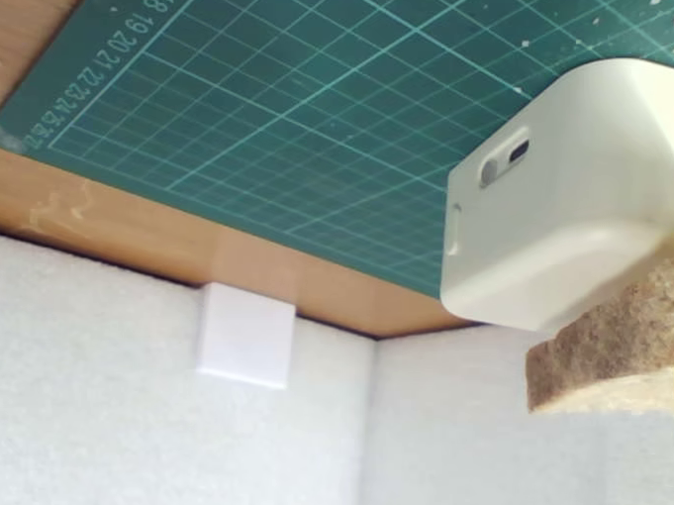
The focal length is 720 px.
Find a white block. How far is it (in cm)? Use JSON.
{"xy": [247, 320], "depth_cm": 51.8}
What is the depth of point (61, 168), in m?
0.36
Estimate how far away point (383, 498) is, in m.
0.55
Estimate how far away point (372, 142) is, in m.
0.29
